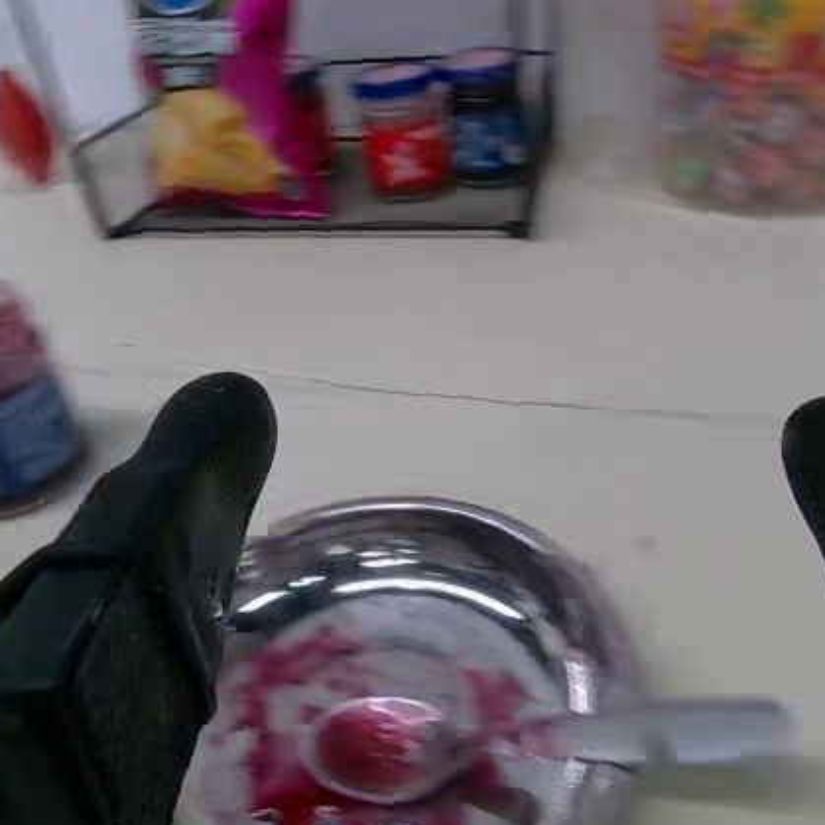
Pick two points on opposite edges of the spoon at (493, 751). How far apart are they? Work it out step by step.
Real span ≈ 12.9 cm
Edges: (300, 751), (796, 751)
Span in pixels = 796 − 300 = 496 px
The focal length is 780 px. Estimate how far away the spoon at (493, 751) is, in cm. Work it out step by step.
Depth = focal length × real span / span in pixels = 780 × 12.9 / 496 = 20.3 cm
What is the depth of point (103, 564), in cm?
6.6
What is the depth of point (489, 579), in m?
0.234
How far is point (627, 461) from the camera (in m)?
0.300
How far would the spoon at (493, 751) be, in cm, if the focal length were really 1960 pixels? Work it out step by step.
Depth = focal length × real span / span in pixels = 1960 × 12.9 / 496 = 51.0 cm
